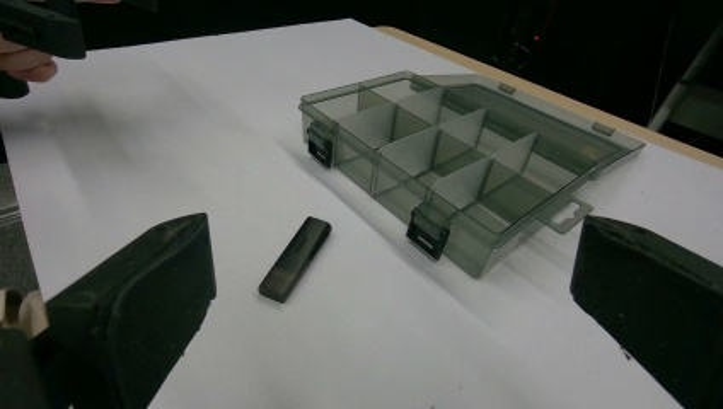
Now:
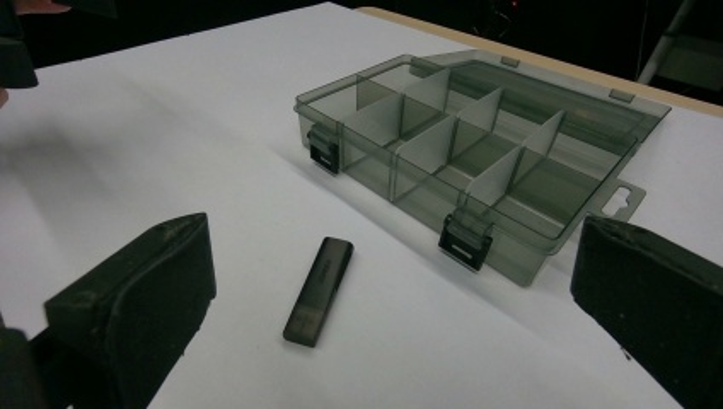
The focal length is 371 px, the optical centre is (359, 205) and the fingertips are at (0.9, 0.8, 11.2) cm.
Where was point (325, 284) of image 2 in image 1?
[301, 253]
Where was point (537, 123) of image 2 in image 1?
[512, 141]
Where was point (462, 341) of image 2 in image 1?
[412, 314]
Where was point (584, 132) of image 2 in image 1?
[556, 155]
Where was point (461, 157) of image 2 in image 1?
[443, 166]
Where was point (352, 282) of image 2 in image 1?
[325, 256]
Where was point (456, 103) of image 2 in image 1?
[445, 118]
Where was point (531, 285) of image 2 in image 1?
[481, 277]
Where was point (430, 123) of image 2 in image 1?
[415, 131]
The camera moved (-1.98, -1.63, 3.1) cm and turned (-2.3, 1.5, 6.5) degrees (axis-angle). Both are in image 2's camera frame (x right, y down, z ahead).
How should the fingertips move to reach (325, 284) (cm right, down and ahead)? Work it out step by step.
Match in image 1: (301, 253)
Lens distortion: small
Corrected for the turn = (301, 253) rotated by (2.3, -1.5, -6.5) degrees = (296, 245)
Shift in y = 245 - 284 = -39 px
Pixels from centre = 245 - 205 = 40 px
Depth = (focal length * move down - pixels from centre * move ahead) / shift = (371 * (-1.63) - 40 * 3.1) / (-39) = (-604.73 - 124) / (-39) = -728.73 / (-39) = 18.7 cm
Right of the camera = (x - centre x) * depth / focal length = (325 - 359) * 18.7 / 371 = -1.7 cm
Down from the camera = (y - centre y) * depth / focal length = (284 - 205) * 18.7 / 371 = 4.0 cm
From the fingertips = (right, down, depth) - fingertips = (-1.7, 4.0, 18.7) - (0.9, 0.8, 11.2) = (-2.6, 3.2, 7.5) cm
Between the fingers? no
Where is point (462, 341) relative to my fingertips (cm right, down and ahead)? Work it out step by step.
Match in image 1: (412, 314)
Lens distortion: small
Corrected for the turn = (412, 314) rotated by (2.3, -1.5, -6.5) degrees = (413, 292)
Shift in x = 413 - 462 = -49 px
Pixels from centre = 413 - 359 = 54 px
Depth = (focal length * move right - pixels from centre * move ahead) / shift = (371 * (-1.98) - 54 * 3.1) / (-49) = (-734.58 - 167.4) / (-49) = -901.98 / (-49) = 18.4 cm
Right of the camera = (x - centre x) * depth / focal length = (462 - 359) * 18.4 / 371 = 5.1 cm
Down from the camera = (y - centre y) * depth / focal length = (341 - 205) * 18.4 / 371 = 6.7 cm
From the fingertips = (right, down, depth) - fingertips = (5.1, 6.7, 18.4) - (0.9, 0.8, 11.2) = (4.2, 5.9, 7.2) cm
Between the fingers? no
